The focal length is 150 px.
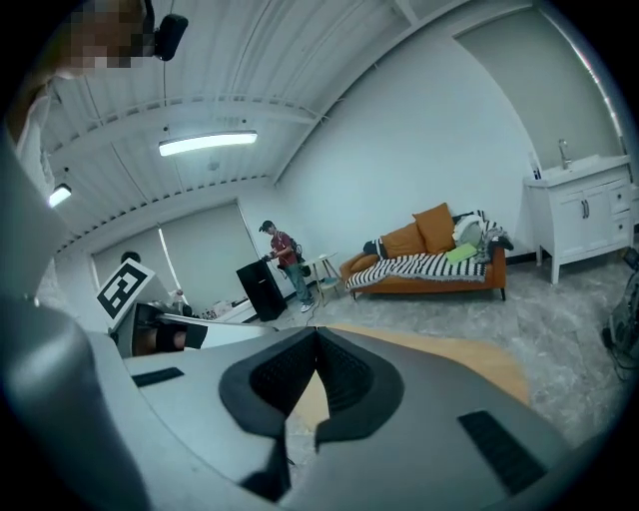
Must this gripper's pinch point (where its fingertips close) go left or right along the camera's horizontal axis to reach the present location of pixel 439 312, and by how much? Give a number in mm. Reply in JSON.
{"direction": "right", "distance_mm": 1069}

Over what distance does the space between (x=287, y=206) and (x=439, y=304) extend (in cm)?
358.1

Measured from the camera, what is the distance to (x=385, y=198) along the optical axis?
184.4cm

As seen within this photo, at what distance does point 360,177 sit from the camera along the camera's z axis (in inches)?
78.97

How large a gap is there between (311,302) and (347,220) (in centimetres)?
154.6

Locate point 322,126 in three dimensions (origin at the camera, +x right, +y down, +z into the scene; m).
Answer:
(0.113, -2.163, 2.103)

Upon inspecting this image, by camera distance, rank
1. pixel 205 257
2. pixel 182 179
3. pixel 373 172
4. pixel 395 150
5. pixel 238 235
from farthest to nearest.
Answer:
1. pixel 238 235
2. pixel 205 257
3. pixel 182 179
4. pixel 373 172
5. pixel 395 150

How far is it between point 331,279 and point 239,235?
235.4 cm

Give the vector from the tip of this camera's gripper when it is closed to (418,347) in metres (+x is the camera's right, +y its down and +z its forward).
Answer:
(0.390, 0.295, 0.347)

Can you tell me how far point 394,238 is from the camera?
1725 millimetres

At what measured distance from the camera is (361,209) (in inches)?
86.09

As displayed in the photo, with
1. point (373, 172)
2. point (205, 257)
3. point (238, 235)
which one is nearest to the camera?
point (373, 172)

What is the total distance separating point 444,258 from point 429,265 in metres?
0.15

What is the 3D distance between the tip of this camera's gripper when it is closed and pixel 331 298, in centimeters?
247.4

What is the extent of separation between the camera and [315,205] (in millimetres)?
2934

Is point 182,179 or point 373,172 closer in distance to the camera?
point 373,172

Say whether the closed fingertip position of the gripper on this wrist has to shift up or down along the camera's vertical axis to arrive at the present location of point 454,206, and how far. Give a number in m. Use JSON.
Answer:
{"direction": "up", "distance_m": 0.575}

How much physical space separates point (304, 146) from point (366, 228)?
2010 mm

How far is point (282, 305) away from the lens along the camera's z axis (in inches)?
115.94

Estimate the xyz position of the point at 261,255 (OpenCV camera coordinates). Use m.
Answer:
(-1.248, 0.000, 3.327)

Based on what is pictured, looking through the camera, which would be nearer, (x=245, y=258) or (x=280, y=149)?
(x=280, y=149)

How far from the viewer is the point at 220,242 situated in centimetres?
303.5

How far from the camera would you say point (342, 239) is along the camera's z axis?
2666 millimetres

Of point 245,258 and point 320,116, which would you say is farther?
point 245,258

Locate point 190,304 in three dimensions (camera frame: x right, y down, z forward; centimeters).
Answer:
(-254.0, 100.7, 247.0)

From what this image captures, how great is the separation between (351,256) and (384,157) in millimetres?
1636

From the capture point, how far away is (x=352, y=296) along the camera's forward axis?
85.73 inches
